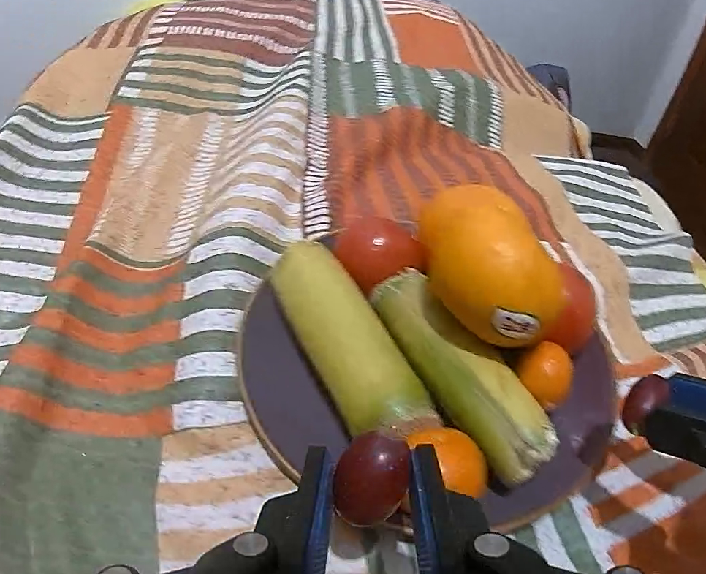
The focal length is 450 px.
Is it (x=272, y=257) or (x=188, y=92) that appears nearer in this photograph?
(x=272, y=257)

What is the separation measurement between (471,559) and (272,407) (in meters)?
0.127

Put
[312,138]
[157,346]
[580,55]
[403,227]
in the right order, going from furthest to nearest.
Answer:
[580,55], [312,138], [403,227], [157,346]

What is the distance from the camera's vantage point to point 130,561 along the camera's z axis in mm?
137

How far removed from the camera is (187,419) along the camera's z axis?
186mm

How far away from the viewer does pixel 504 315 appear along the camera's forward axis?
0.530ft

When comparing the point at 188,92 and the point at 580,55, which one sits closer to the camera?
the point at 188,92

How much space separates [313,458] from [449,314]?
4.27 inches

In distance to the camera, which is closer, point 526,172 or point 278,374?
point 278,374

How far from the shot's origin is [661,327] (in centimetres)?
26.9

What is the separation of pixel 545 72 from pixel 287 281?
144.4cm

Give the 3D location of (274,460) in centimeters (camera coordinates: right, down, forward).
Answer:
(-3.3, 7.0, 17.1)

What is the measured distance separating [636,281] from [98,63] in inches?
20.71

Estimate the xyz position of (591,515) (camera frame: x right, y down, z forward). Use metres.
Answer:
(0.110, 0.103, 0.166)

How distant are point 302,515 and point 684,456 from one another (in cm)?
13.3

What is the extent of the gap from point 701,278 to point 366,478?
1.316 feet

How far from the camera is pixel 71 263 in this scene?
227mm

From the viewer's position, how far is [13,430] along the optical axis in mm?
152

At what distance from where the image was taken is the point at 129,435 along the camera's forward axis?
0.599 feet

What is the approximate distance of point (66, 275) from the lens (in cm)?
21.9

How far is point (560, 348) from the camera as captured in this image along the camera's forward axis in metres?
0.195

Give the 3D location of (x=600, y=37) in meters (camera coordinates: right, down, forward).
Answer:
(0.961, -1.044, 1.407)

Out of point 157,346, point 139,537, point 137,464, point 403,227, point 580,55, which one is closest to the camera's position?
point 139,537
